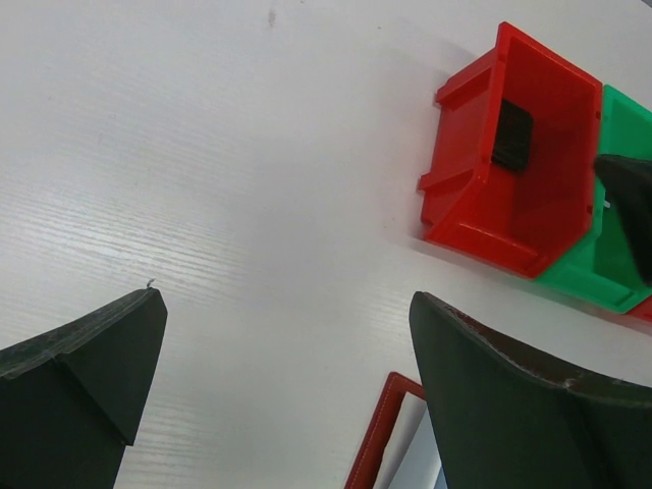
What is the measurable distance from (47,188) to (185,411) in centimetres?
17.1

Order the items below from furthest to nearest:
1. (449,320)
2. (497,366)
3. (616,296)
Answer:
(616,296)
(449,320)
(497,366)

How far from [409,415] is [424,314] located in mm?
261

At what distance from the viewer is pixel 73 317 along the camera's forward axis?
0.269 m

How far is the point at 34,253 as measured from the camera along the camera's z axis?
0.866 feet

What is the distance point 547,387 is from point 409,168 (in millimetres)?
337

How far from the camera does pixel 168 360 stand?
11.40 inches

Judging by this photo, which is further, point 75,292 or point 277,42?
point 277,42

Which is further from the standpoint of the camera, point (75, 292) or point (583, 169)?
point (583, 169)

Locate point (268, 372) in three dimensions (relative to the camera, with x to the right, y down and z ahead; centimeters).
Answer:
(-4.2, 9.3, 31.8)

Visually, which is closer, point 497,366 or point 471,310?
point 497,366

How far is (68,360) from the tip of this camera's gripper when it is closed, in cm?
7.4

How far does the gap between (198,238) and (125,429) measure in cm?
20.5

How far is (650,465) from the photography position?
5.2 cm

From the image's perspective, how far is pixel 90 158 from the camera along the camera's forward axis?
0.285 metres

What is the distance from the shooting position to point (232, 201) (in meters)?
0.323

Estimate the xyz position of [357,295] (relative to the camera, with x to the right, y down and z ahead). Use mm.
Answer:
(24, 41, 357)

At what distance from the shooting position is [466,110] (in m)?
0.375

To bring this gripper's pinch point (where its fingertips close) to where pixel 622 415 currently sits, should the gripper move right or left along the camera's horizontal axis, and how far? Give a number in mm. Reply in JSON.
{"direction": "right", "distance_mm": 48}

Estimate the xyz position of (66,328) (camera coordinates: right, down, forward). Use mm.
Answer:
(-61, 20, 100)

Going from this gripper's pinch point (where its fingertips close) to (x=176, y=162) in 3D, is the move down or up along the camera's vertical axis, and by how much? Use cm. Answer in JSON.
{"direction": "up", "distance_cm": 7.7}

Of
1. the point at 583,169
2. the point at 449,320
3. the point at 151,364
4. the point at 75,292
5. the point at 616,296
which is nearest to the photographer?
the point at 449,320

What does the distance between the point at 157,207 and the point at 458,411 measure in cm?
25.3

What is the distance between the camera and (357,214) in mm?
366

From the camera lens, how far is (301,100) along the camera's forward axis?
358 millimetres

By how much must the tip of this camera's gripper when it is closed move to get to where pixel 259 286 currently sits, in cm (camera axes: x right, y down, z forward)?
(-3.6, 1.3, 17.4)

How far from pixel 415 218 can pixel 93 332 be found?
0.323 metres
